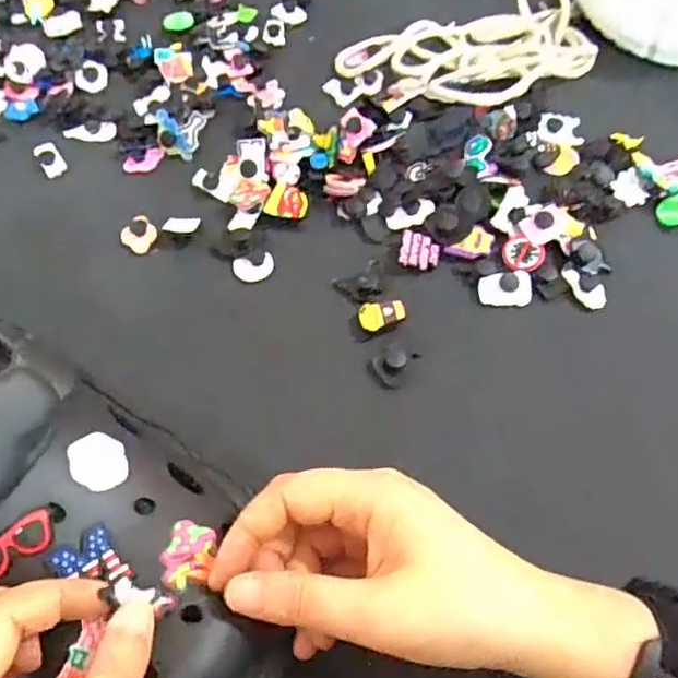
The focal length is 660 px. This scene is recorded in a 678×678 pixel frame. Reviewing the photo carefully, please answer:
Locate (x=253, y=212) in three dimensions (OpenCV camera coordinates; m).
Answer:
(-0.055, -0.082, 0.429)

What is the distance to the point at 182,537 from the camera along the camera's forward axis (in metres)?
0.26

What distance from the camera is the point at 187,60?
496 mm

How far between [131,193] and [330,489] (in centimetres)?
28.1

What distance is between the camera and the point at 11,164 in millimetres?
462

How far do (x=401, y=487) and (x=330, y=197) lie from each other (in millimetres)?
236

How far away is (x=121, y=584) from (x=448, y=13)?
1.595ft

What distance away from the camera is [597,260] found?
400 millimetres

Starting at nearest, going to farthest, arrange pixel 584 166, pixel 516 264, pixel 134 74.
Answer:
1. pixel 516 264
2. pixel 584 166
3. pixel 134 74

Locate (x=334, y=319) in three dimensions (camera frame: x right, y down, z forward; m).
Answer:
(-0.003, -0.012, 0.395)

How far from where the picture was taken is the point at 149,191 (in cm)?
44.5

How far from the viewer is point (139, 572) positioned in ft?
0.83

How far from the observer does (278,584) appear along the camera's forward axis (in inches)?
9.47

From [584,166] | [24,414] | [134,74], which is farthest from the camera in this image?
[134,74]

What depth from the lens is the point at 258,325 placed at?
15.70 inches

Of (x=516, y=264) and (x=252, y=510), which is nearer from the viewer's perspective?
(x=252, y=510)

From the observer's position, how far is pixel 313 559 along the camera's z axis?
275mm

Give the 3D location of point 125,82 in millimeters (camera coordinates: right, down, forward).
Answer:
(-161, -194, 501)

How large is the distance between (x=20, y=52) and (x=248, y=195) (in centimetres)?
23.0

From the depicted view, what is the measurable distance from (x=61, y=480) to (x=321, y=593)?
0.11 m

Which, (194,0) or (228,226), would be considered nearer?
(228,226)

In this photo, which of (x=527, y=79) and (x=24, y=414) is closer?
(x=24, y=414)

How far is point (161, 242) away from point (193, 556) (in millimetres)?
227
